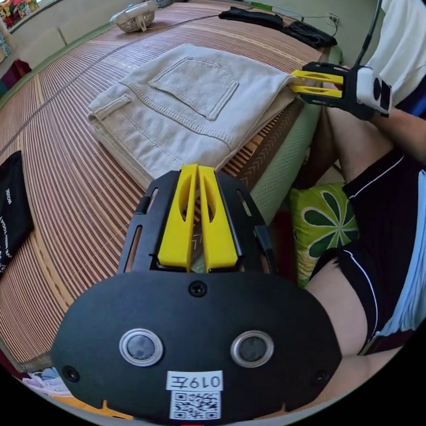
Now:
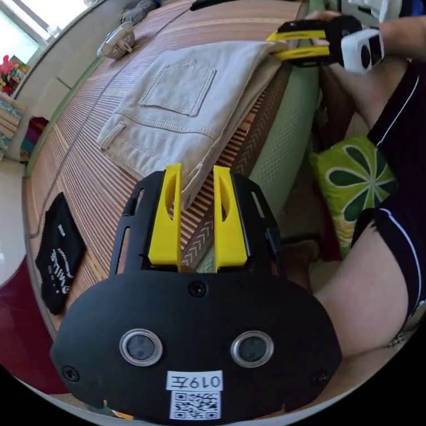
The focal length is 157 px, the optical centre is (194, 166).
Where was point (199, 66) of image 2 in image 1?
[223, 72]
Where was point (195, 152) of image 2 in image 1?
[211, 156]
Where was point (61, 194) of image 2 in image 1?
[18, 153]
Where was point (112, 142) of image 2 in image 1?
[110, 113]
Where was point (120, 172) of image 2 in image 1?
[99, 149]
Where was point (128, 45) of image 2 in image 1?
[144, 24]
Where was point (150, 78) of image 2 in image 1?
[169, 62]
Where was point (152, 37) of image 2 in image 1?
[171, 26]
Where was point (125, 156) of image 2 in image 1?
[122, 136]
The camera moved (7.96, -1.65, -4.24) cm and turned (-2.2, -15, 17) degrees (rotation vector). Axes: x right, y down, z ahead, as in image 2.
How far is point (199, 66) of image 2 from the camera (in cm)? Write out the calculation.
In image 1: (223, 72)
Lens distortion: too large to triangulate
Estimated depth ≈ 38.2 cm
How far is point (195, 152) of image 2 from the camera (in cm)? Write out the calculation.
In image 1: (211, 156)
Lens distortion: small
Corrected for the turn = (211, 156) rotated by (2.2, 15, -17) degrees = (249, 138)
Shift in x = 249 − 195 = 54 px
Pixels from centre = 249 − 194 = 55 px
Depth = (focal length × move right − pixels from centre × move ahead) ÷ shift = (157 × 7.96 − 55 × (-4.24)) ÷ 54 = (1249.72 − (-233.2)) ÷ 54 = 1482.92 ÷ 54 = 27.5 cm
